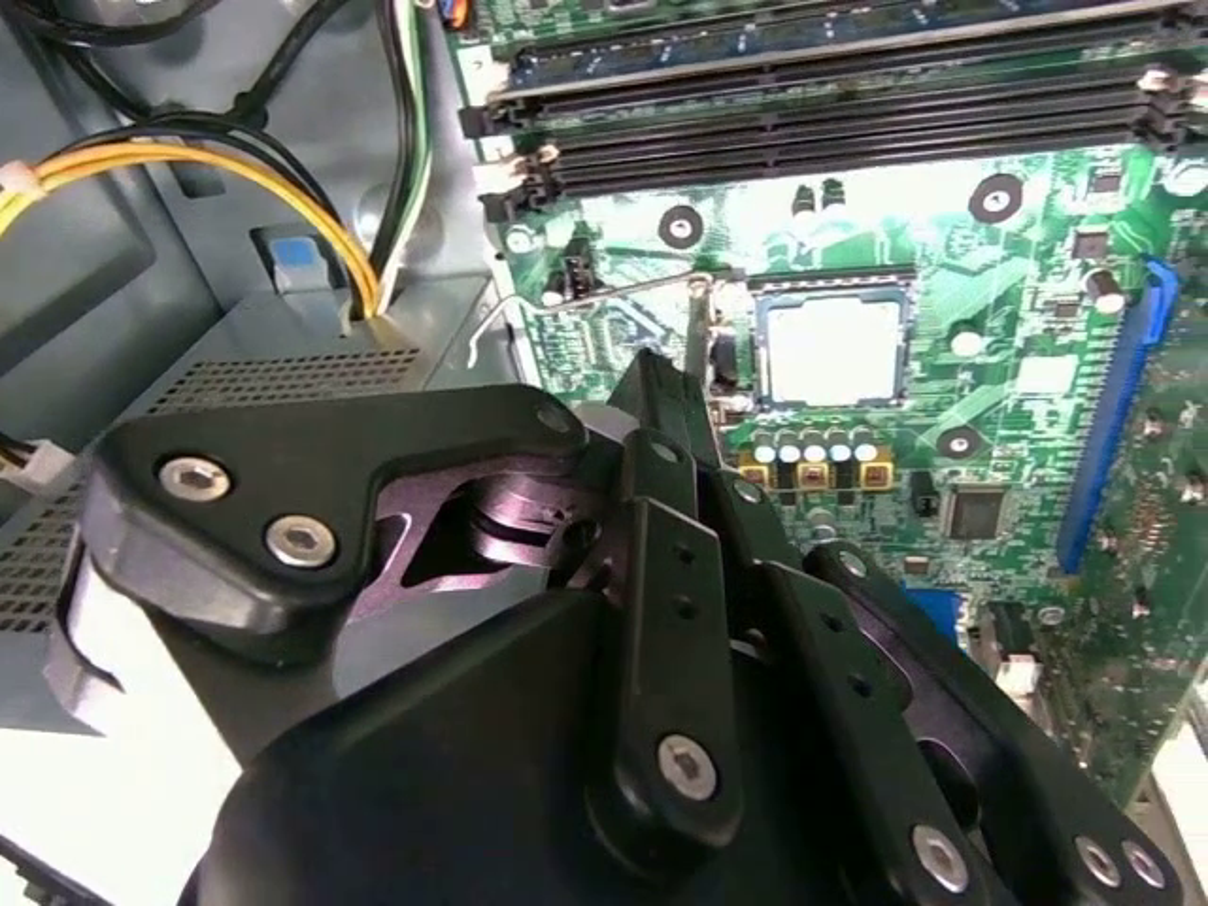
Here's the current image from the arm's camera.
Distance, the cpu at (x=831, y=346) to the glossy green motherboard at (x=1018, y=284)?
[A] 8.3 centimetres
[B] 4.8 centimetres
B
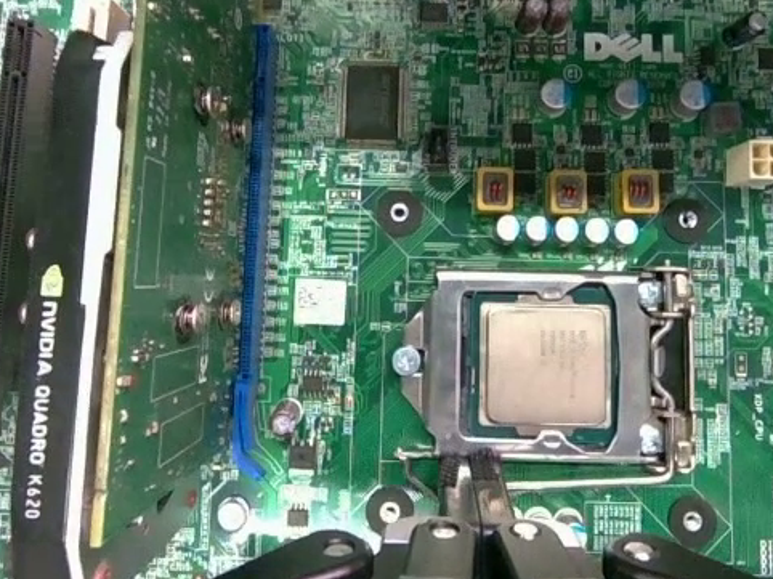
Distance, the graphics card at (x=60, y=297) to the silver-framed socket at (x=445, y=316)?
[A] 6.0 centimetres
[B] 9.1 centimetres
B
